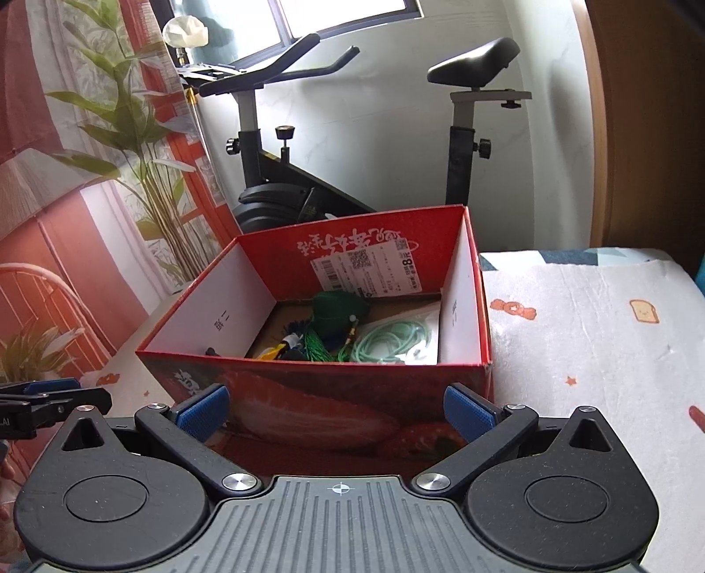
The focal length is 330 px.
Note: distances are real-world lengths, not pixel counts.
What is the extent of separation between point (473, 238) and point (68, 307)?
2.008ft

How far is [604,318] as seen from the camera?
11.51 inches

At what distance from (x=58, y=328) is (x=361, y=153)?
1.00 metres

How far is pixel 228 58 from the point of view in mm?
1021

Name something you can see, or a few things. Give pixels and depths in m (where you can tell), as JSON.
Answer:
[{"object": "black exercise bike", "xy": [282, 194], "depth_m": 0.883}, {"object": "red cardboard box", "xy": [317, 401], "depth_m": 0.221}, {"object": "dark green pouch", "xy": [336, 308], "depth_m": 0.377}, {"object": "clear bag", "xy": [391, 341]}, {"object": "plant-print curtain", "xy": [110, 176], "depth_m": 0.501}]

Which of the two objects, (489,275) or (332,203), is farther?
(332,203)

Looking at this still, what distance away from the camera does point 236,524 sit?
4.8 cm

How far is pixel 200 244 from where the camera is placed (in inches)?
29.48

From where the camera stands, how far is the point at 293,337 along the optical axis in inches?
15.21

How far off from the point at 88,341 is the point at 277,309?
0.37 metres

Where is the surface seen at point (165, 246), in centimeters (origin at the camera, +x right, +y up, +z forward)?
(-38.4, 13.5, 65.5)

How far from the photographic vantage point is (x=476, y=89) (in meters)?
0.59

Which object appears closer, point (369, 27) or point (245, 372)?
point (245, 372)

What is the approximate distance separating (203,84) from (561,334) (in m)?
0.79

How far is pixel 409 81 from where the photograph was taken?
32.60 inches

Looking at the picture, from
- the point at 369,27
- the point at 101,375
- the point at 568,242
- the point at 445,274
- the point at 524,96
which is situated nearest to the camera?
the point at 445,274

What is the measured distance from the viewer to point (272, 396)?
0.23 meters

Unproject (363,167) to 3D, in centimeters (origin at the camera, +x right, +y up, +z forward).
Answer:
(8.6, 47.9, 105.6)
